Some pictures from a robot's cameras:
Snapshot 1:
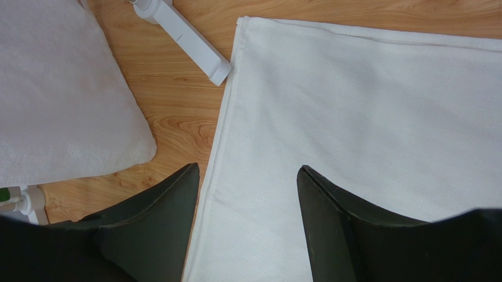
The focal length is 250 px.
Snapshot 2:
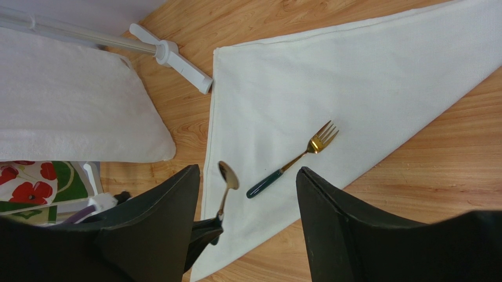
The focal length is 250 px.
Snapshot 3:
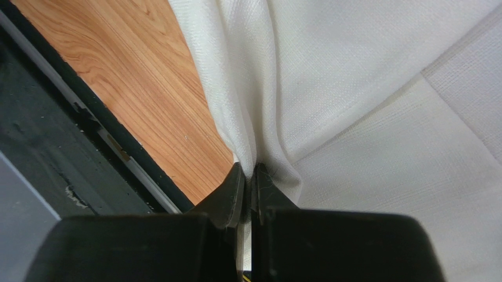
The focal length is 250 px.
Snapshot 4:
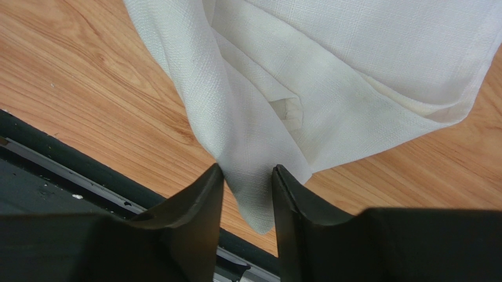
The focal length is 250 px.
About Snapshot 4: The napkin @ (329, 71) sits 7.7cm from the gripper's fingertips.
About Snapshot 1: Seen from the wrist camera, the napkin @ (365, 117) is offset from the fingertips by 12.4cm to the right.
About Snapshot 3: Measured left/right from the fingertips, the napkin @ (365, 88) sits 5.4cm to the right.
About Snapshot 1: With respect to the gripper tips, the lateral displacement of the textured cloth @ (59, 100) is 23.9cm to the left.
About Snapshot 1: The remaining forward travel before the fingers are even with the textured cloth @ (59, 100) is 15.9cm.
